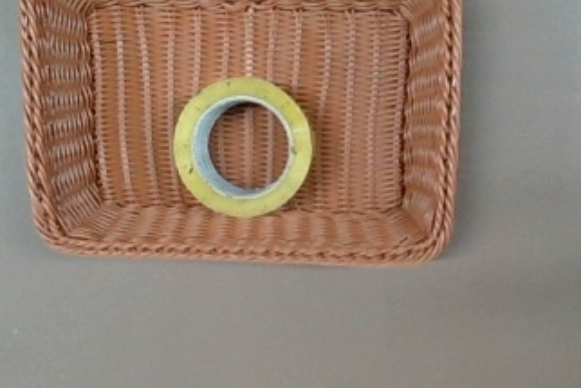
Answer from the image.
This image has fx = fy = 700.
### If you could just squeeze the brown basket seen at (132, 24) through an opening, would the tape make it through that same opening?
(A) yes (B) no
A

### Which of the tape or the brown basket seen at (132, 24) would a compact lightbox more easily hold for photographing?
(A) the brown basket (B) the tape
B

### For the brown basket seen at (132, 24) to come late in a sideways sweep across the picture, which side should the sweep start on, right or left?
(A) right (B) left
A

